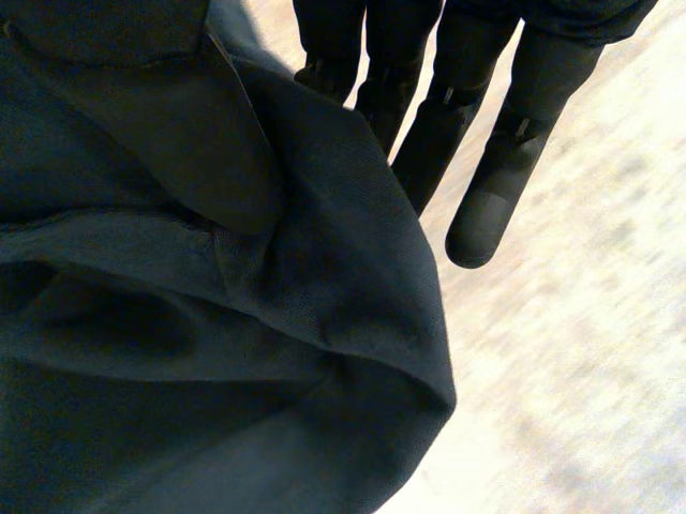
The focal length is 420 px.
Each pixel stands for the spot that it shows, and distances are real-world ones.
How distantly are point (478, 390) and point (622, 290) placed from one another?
0.21 m

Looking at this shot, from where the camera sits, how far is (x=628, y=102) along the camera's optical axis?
534 millimetres

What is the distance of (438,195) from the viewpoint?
1.944 feet

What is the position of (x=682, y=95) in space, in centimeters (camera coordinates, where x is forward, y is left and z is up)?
(51.7, -42.4, 19.5)

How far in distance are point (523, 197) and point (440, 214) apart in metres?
0.11

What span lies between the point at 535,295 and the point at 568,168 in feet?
0.56

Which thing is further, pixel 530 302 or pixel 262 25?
pixel 262 25

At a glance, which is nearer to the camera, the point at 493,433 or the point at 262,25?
the point at 493,433

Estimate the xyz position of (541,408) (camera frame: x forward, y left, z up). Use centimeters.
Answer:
(51.5, -24.9, -19.1)

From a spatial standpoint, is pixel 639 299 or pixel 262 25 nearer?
pixel 639 299

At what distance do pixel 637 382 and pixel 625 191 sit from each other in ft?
0.76

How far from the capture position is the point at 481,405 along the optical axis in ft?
1.76

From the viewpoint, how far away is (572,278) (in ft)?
1.72

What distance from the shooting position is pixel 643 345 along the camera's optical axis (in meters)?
0.49

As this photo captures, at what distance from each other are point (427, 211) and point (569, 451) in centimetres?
34.5

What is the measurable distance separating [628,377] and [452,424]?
214 mm

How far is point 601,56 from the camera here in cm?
55.2

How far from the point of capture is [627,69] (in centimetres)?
54.0

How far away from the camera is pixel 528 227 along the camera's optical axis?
549 mm

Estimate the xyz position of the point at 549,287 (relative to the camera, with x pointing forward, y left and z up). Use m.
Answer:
(0.532, -0.266, -0.043)

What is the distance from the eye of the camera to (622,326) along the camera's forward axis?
0.50 meters
